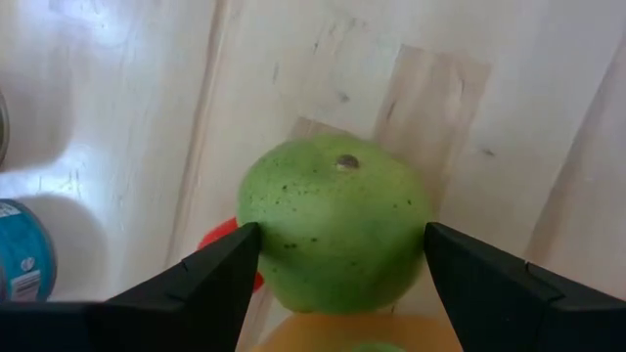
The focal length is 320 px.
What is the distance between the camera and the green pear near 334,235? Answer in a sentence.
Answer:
In this image, the depth of the green pear near 334,235 is roughly 9.6 cm.
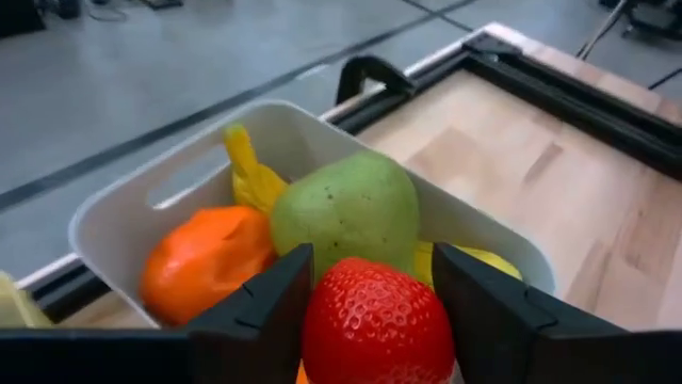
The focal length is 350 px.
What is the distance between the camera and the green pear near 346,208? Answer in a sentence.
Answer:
In this image, the depth of the green pear near 346,208 is roughly 14.5 cm.
